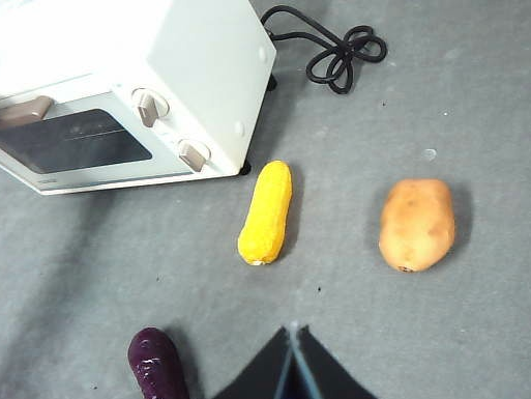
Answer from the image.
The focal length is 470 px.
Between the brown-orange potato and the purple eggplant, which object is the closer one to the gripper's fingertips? The brown-orange potato.
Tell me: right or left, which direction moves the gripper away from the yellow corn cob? Right.
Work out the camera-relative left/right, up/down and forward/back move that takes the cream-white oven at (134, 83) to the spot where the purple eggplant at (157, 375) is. 2.0 cm right, 27.8 cm down, 0.6 cm forward.
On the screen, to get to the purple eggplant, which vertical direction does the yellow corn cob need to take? Down.
